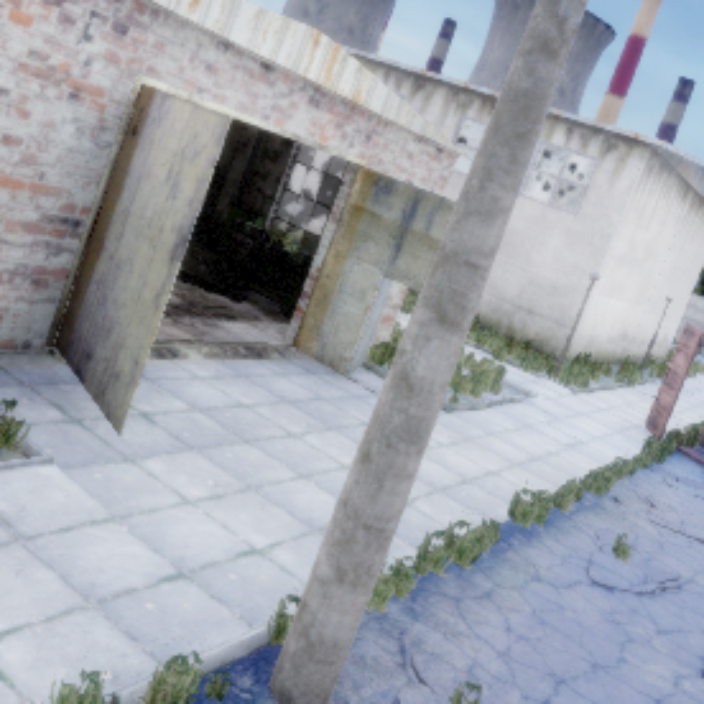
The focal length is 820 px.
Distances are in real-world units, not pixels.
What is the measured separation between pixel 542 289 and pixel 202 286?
1324 cm

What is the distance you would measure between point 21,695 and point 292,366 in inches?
396

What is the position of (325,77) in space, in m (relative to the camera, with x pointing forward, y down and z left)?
(13.52, -4.68, 0.41)

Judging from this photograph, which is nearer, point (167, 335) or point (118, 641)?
point (118, 641)

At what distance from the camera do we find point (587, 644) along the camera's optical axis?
9.07m

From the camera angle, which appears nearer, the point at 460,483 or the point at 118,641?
the point at 118,641

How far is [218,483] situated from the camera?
9.84 meters

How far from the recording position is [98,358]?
1073cm

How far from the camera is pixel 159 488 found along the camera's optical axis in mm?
9252

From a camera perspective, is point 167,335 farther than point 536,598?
Yes

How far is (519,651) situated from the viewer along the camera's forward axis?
332 inches

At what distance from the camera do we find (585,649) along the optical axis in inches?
352

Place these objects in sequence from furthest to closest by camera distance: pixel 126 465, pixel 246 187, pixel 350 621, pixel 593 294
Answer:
pixel 593 294
pixel 246 187
pixel 126 465
pixel 350 621

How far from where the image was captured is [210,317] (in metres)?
16.6

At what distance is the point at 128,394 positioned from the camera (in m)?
9.87

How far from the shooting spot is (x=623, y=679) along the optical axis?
859 cm

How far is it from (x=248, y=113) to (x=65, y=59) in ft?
10.9

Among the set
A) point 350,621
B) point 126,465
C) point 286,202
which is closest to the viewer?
point 350,621

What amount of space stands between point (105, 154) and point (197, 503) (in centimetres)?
505

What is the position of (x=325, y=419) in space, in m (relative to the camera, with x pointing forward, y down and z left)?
(13.34, 1.01, 0.35)

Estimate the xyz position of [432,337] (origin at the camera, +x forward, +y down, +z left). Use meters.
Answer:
(5.92, -0.13, -0.61)

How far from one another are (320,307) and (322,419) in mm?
3511

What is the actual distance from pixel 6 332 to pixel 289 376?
16.5 ft
